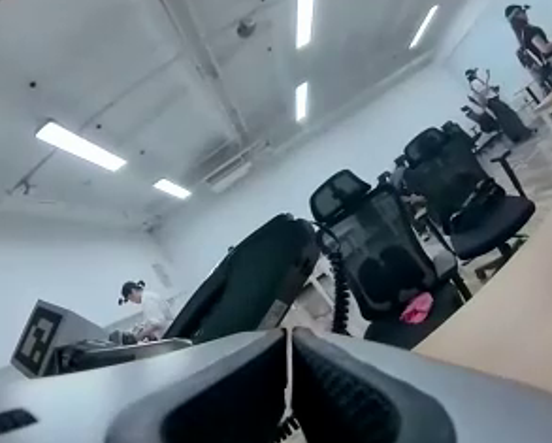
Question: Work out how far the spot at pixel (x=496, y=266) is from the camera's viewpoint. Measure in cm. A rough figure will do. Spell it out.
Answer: one hundred forty-six centimetres

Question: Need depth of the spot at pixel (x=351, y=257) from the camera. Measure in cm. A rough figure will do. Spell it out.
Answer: one hundred thirty-nine centimetres

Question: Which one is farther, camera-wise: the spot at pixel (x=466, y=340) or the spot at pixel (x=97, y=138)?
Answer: the spot at pixel (x=97, y=138)

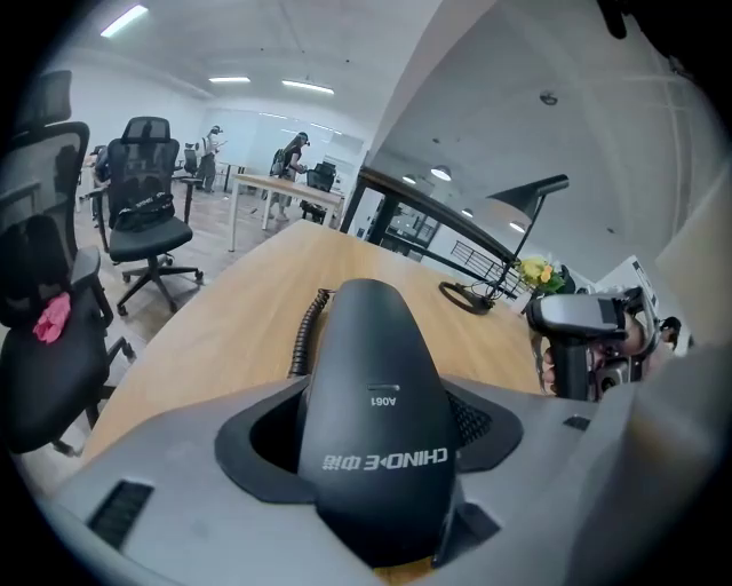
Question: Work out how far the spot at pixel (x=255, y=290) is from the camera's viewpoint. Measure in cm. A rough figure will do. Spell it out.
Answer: nineteen centimetres

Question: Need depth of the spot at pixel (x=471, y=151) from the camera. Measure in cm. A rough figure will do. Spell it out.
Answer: two hundred eighty centimetres

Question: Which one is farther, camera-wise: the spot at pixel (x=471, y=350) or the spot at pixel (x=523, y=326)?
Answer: the spot at pixel (x=523, y=326)

